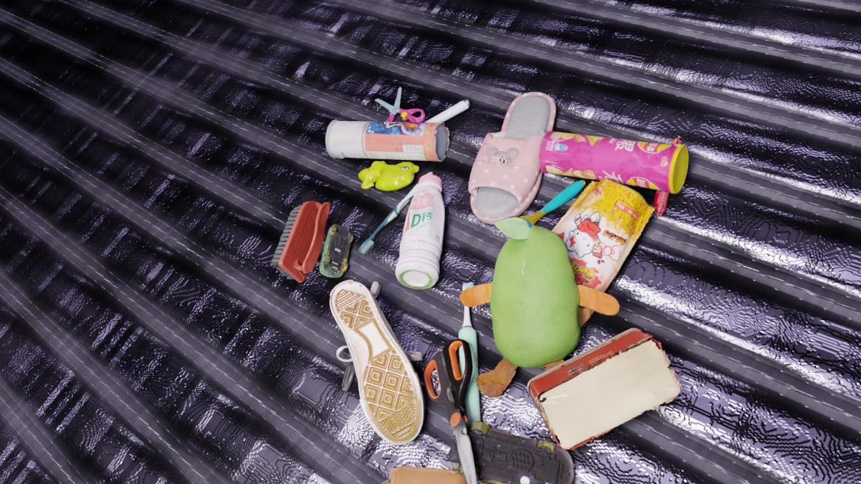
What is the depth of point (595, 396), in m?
0.83
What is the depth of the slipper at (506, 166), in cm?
116.6
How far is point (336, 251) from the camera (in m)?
1.15
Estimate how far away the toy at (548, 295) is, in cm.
96.2
